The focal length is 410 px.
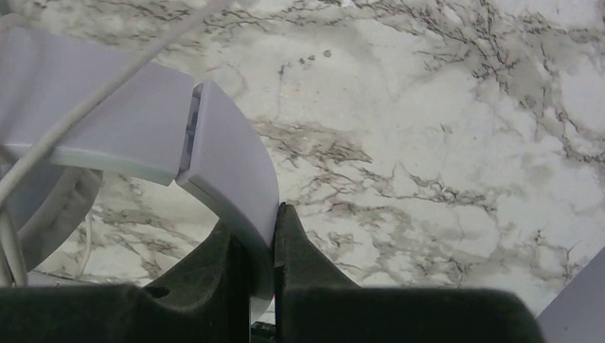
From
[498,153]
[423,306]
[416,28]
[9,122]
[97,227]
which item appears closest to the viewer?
[423,306]

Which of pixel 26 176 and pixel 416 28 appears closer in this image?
pixel 26 176

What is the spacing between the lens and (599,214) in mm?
429

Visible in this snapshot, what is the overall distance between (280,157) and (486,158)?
0.184 metres

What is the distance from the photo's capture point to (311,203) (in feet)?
1.198

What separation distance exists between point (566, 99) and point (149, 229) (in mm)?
374

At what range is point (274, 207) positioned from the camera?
11.9 cm

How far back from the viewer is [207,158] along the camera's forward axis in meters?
0.087

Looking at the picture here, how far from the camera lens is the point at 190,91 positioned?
0.307 ft

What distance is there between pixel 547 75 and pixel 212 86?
33.2cm

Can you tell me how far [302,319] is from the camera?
0.033 meters

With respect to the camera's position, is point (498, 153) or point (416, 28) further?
point (498, 153)

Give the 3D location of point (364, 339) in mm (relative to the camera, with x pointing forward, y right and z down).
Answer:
(32, 5, 13)

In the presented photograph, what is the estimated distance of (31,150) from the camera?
7.1 cm

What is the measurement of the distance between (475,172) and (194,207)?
25.1 cm

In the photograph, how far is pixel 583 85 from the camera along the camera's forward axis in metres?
0.351

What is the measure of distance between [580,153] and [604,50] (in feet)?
0.313

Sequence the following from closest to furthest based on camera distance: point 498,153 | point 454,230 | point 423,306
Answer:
point 423,306 < point 498,153 < point 454,230

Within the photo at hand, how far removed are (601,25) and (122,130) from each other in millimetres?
379

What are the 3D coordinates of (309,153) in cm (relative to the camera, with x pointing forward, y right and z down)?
(34.1, 0.5, -1.5)

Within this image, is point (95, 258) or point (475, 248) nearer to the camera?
point (95, 258)

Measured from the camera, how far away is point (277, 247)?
0.329ft

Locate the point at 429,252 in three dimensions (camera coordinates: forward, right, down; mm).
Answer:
(417, 125, 80)
